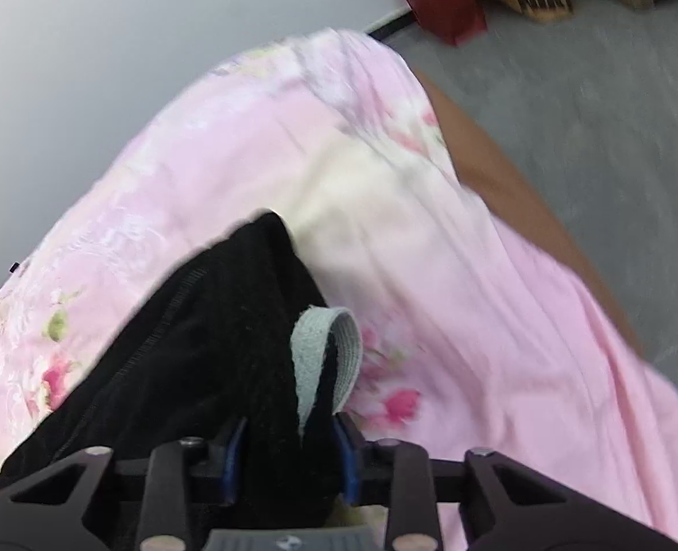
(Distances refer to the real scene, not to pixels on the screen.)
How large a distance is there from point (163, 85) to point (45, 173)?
26.45 inches

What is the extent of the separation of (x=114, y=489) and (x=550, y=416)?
192 millimetres

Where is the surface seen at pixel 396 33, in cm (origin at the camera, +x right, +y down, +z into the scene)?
(27.9, -109.3, 171.4)

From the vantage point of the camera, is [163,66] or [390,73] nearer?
[390,73]

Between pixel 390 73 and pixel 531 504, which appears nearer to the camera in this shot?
pixel 531 504

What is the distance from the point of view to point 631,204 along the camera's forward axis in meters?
0.873

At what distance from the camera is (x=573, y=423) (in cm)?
18.4

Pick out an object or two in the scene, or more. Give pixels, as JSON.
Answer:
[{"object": "pants", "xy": [203, 359]}, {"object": "pale grey inner band", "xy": [309, 353]}]

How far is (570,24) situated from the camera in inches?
50.09

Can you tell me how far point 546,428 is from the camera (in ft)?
0.603

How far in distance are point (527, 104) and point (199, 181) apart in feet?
3.799

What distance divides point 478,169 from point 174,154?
34.6 cm

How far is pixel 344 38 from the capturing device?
57.5 centimetres

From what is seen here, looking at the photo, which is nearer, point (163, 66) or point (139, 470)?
point (139, 470)

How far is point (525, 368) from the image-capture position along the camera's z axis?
7.97 inches

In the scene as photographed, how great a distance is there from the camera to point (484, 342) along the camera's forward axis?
0.709ft

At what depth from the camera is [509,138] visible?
1.153 metres

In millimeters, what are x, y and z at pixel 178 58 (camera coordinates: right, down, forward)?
(-593, -858, 1433)
